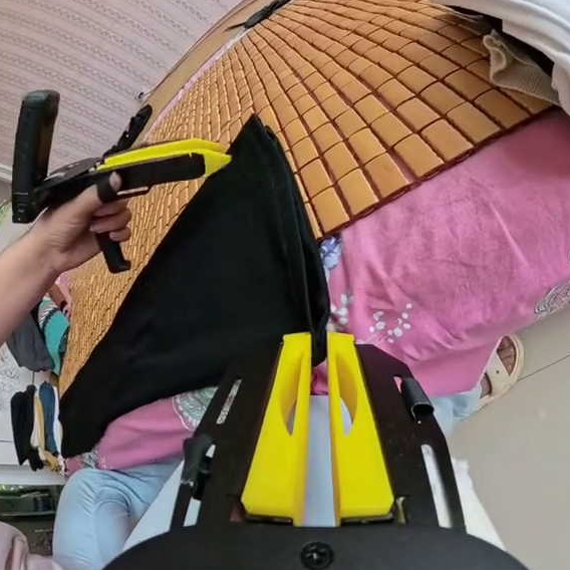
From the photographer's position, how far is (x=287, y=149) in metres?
0.284

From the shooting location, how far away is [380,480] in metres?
0.053

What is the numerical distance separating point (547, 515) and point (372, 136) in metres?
0.771

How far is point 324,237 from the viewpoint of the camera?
8.39 inches

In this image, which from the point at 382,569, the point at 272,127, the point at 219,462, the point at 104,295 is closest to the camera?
the point at 382,569

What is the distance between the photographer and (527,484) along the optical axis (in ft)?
1.144

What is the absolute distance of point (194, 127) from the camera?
21.05 inches

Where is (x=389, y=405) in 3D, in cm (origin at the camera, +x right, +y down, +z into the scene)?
(3.1, 3.5, 7.4)

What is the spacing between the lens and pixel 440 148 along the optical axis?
0.169m

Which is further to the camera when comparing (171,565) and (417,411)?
(417,411)

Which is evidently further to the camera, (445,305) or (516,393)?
(516,393)

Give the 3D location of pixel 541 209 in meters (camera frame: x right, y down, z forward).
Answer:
(0.150, -0.054, 0.123)

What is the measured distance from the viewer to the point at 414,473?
5.3 cm

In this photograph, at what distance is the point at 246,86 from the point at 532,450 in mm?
905

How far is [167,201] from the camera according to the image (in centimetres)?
47.2

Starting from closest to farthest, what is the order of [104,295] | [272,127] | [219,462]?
[219,462] → [272,127] → [104,295]

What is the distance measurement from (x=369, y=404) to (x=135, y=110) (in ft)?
7.156

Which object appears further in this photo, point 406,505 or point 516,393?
point 516,393

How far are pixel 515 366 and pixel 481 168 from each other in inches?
19.84

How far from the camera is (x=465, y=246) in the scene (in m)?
0.148

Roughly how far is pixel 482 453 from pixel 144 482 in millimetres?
853

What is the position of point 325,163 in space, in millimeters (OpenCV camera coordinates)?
(33, -108, 237)

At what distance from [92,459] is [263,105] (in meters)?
0.796
